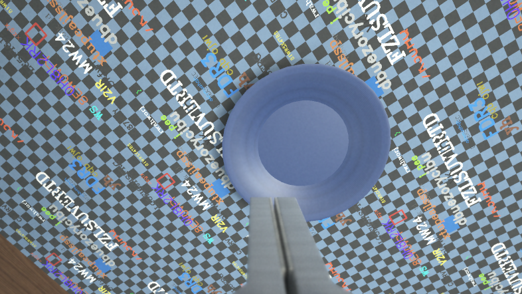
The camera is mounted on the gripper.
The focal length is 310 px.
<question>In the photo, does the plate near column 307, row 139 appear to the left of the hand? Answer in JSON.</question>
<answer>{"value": false}</answer>
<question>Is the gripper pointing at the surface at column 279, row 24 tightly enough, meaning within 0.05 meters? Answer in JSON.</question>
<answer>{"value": false}</answer>
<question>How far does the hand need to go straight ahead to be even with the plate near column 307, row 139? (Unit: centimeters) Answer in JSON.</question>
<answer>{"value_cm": 22.3}</answer>
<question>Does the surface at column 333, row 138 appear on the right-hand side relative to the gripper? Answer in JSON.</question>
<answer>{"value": true}</answer>
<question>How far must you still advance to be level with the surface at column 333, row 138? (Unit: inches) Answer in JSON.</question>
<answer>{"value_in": 8.7}</answer>
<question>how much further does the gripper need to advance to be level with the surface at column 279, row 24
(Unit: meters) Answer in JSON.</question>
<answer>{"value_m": 0.232}</answer>
